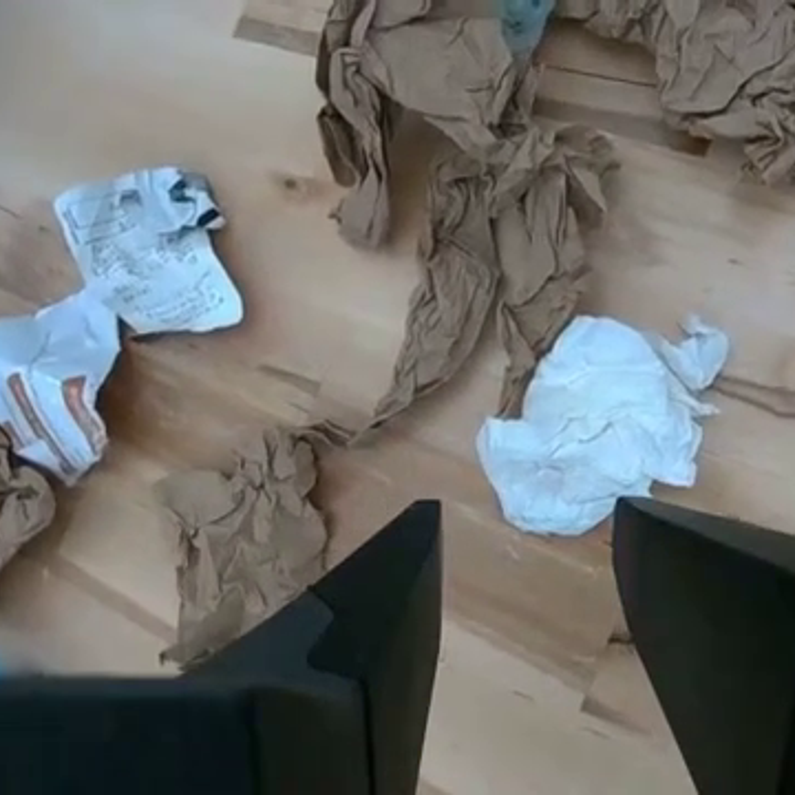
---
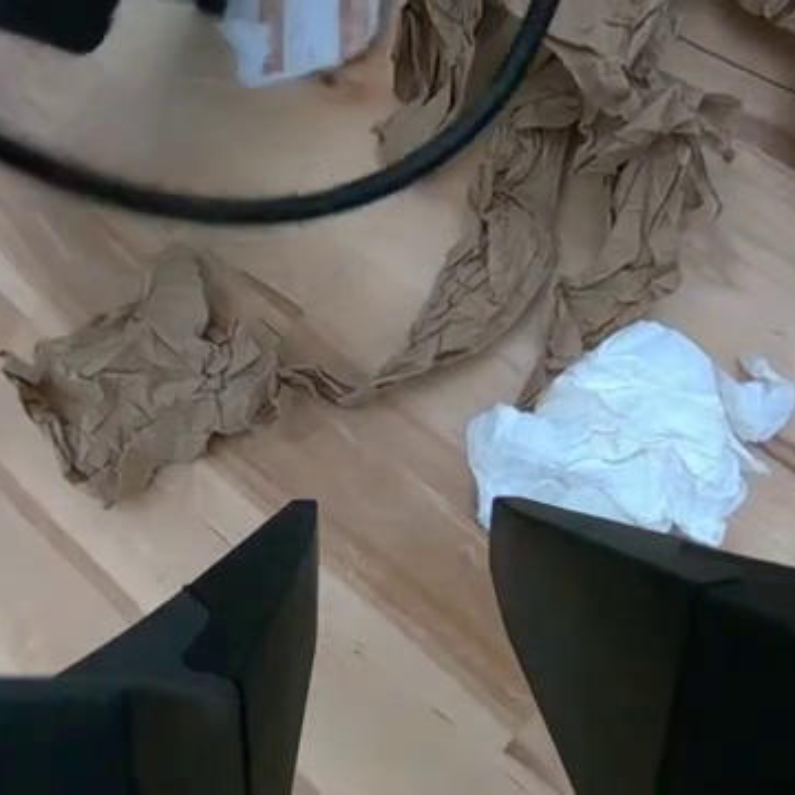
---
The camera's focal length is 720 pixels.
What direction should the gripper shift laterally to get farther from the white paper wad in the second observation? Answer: Left
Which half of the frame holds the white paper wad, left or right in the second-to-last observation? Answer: Left
